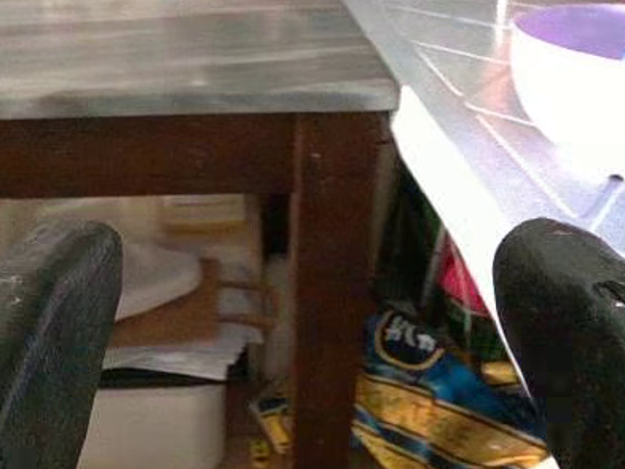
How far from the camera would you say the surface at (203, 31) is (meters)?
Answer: I'd say 0.560 meters.
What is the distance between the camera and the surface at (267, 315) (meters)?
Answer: Approximately 0.941 meters.
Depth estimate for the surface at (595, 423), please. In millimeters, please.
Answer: It's about 75 millimeters away.
